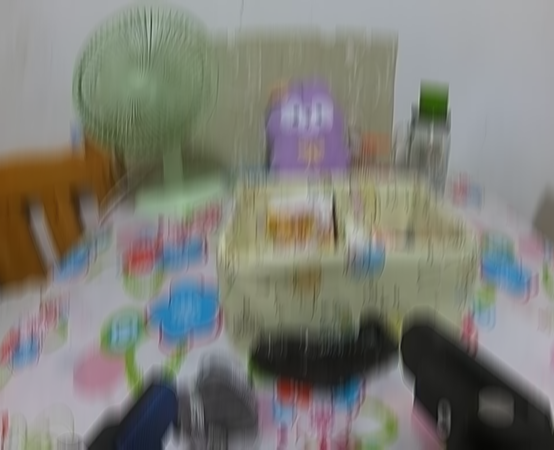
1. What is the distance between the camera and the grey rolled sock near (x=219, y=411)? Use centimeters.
19.8 cm
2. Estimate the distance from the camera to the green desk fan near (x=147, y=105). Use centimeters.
45.2 cm
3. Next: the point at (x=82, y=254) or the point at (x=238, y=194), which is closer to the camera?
the point at (x=238, y=194)
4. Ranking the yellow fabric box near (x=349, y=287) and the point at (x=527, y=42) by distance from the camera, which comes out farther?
the point at (x=527, y=42)
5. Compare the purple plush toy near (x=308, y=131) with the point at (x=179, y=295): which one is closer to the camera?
the point at (x=179, y=295)
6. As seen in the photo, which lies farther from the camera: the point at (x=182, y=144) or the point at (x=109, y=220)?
the point at (x=182, y=144)
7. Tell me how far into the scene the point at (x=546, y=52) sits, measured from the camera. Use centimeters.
59.5 cm
